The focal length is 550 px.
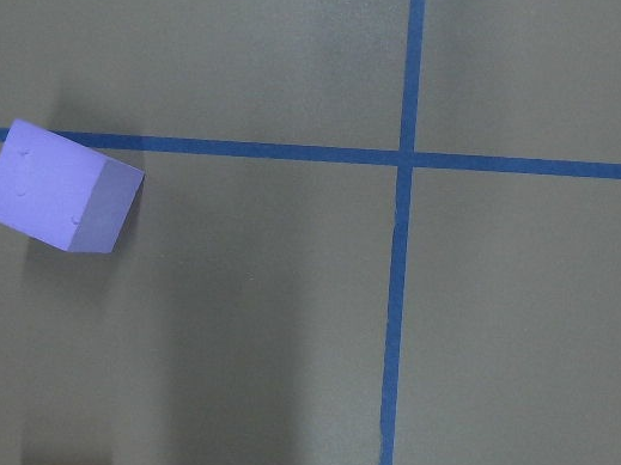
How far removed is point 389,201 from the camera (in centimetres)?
37.0

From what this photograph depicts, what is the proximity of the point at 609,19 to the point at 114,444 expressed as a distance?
43.8cm

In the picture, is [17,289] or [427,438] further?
[17,289]

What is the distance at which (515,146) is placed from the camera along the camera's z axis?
36.6 cm

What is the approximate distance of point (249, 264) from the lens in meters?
0.37

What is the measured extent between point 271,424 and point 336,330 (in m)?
0.08

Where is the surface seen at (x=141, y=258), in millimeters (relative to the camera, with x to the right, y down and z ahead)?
(-115, 18, 379)

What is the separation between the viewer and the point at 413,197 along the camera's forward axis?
0.37 meters

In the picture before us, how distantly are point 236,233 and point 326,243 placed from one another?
6.1cm

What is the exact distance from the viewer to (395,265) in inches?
14.46

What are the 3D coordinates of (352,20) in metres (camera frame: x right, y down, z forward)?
(0.029, -0.144, 0.377)

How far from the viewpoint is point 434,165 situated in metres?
0.37

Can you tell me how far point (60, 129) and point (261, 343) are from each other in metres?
0.20

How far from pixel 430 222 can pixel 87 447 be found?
10.90 inches

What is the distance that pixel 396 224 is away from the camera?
0.37 meters

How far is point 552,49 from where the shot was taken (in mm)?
367

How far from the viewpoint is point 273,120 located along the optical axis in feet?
1.24

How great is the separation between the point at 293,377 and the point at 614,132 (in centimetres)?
26.8

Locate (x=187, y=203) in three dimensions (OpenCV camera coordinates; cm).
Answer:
(-8.4, -2.0, 37.9)
